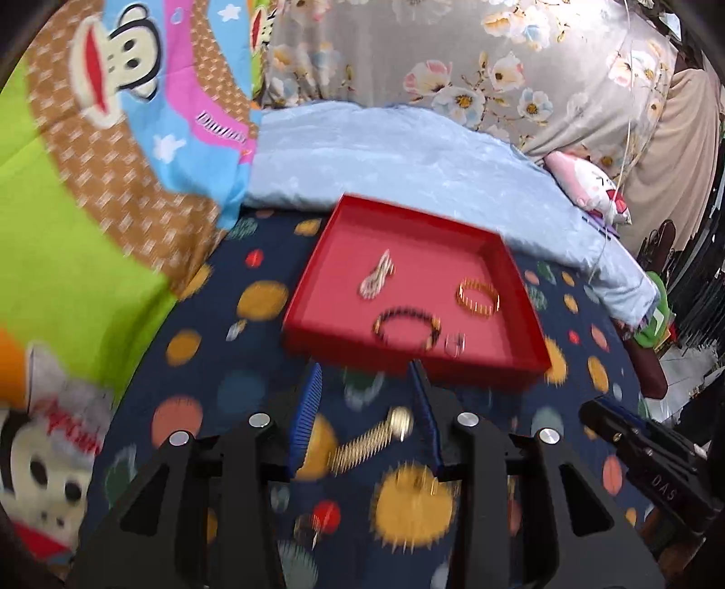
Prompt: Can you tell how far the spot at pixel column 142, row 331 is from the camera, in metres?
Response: Around 0.202 metres.

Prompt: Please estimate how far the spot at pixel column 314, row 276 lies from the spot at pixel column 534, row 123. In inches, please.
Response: Around 48.0 inches.

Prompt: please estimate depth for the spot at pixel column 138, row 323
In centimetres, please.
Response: Around 19.4 centimetres.

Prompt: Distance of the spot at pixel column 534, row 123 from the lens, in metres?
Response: Around 0.869 metres.

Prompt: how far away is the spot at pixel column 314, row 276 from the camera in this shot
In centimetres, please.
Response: Around 28.4 centimetres.

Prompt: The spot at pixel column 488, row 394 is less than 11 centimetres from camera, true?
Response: No.

